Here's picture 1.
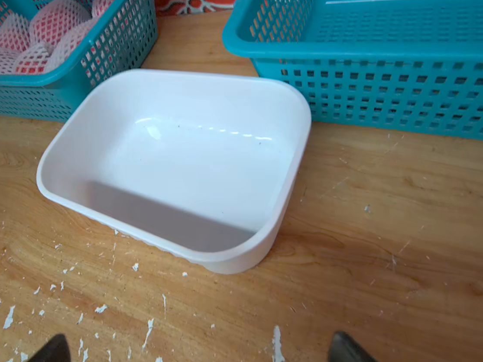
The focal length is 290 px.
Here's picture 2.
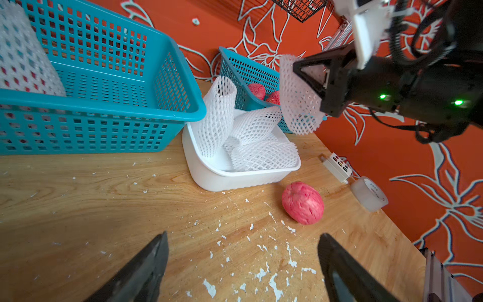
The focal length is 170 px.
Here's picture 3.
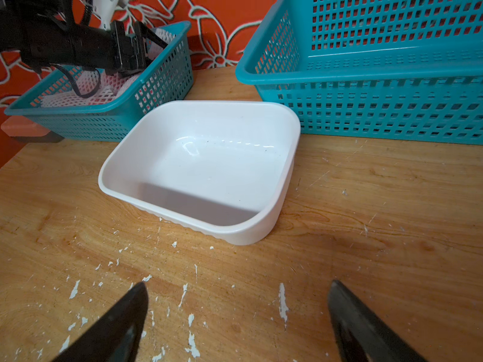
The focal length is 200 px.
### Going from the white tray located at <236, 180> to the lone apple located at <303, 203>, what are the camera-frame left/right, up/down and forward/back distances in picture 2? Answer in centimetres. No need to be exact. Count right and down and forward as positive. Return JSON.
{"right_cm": 12, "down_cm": 4, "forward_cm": 3}

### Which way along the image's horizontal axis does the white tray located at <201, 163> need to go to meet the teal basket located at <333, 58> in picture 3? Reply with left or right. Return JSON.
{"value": "right"}

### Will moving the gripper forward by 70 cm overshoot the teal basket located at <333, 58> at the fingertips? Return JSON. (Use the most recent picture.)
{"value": true}

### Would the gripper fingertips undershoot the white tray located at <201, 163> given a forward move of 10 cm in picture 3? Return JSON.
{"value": true}

